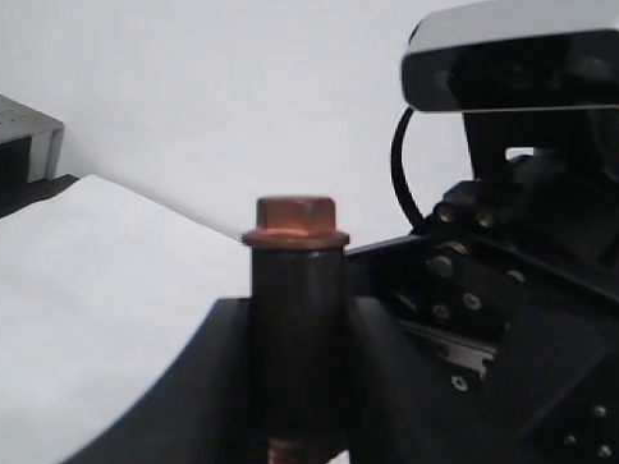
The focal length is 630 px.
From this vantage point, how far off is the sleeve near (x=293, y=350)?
Somewhere near 107 millimeters.

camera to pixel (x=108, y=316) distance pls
Estimated at 590 millimeters.

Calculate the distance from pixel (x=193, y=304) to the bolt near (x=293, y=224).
My estimate is 557 millimeters.

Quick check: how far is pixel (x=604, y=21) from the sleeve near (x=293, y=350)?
Approximately 113 millimeters.

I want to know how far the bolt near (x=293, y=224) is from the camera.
The camera is 108 millimeters from the bolt near (x=293, y=224).

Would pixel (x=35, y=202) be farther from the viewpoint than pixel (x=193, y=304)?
Yes

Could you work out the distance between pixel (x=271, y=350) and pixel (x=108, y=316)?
Just about 519 millimeters.

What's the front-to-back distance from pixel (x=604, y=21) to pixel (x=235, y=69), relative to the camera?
It's 550 millimeters deeper.

